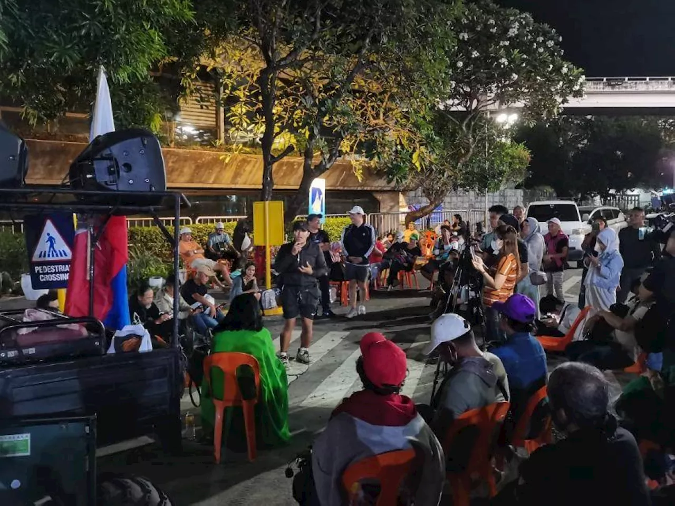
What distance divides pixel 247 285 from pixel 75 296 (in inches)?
137

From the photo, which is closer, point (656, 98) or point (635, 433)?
point (635, 433)

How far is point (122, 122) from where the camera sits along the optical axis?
32.3ft

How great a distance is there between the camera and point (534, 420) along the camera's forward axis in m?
4.12

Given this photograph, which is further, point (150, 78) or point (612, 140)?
point (612, 140)

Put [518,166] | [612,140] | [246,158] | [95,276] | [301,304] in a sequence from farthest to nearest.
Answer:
1. [612,140]
2. [518,166]
3. [246,158]
4. [301,304]
5. [95,276]

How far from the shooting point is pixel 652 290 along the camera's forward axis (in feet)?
17.8

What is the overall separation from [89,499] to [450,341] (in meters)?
2.14

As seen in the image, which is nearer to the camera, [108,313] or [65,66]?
[108,313]

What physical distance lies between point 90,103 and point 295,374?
6.25m

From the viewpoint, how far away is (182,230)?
1176 centimetres

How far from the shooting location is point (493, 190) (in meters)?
26.4

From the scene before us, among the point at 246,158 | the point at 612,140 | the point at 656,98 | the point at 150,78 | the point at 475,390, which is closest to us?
the point at 475,390

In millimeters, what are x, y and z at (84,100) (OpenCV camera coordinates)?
(-4475, -2687, 11312)

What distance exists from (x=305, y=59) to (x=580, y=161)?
4825 cm

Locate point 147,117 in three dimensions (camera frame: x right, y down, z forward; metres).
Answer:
(-3.15, -2.26, 10.65)

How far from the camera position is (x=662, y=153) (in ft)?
189

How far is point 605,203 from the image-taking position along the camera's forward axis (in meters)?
57.8

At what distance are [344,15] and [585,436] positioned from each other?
12247mm

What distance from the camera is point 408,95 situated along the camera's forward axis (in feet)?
46.5

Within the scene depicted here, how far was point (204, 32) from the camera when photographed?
12.9 metres

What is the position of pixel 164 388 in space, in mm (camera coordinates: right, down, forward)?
(-1052, 824, 3900)

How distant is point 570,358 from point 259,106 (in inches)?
415
